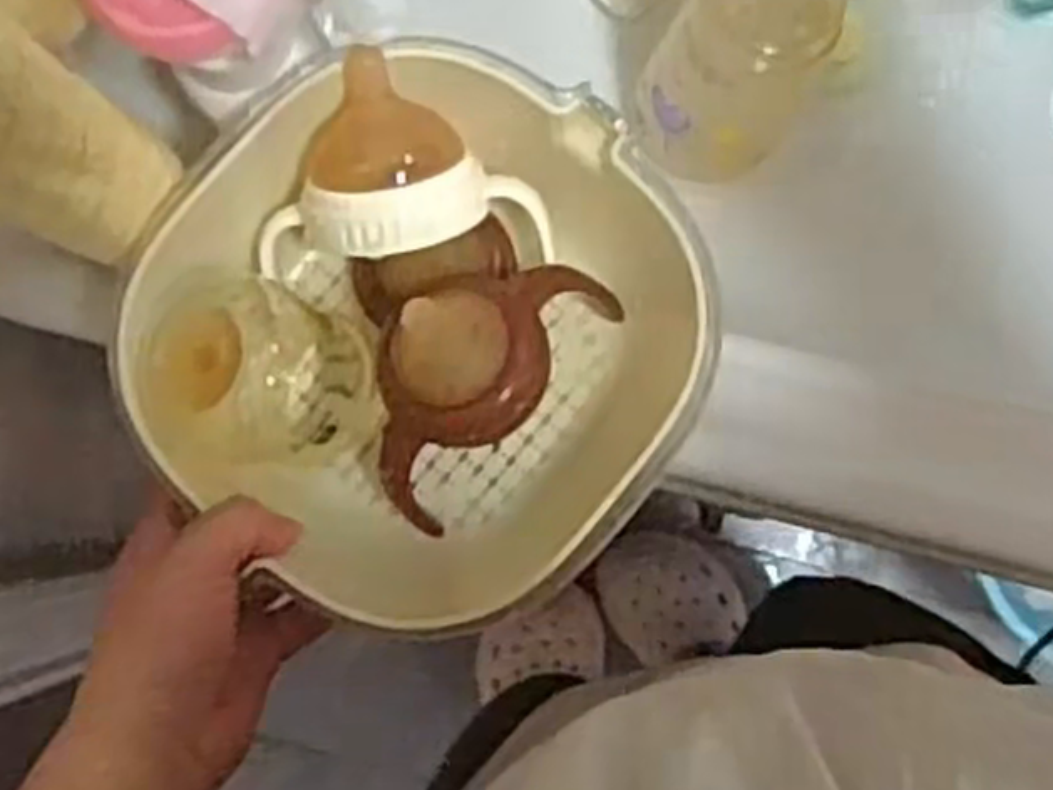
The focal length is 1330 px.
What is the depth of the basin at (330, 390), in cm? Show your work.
Edges: (627, 138), (271, 570)
Actual size ≈ 21.5 cm
Size in the image = √((627 − 271)² + (570 − 138)²) = 560 px
Distance from the camera = focal length × actual size ÷ size in the image = 1330 × 21.5 ÷ 560 = 51.1 cm
